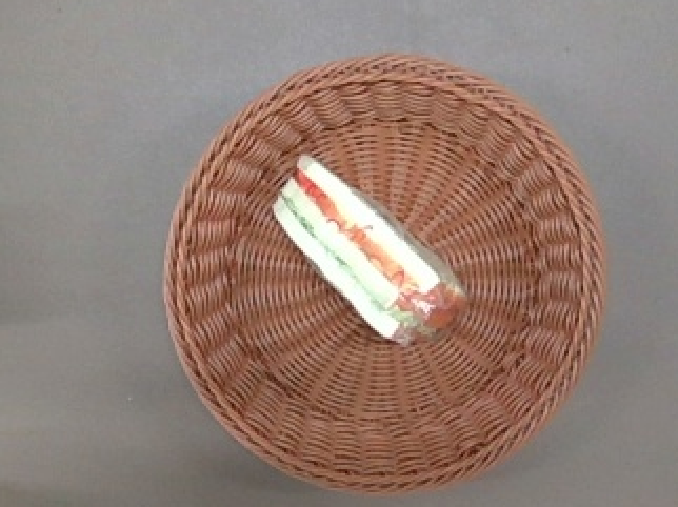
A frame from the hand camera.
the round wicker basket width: 29.0 cm
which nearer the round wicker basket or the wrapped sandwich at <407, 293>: The wrapped sandwich
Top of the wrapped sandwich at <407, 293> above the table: 13.1 cm
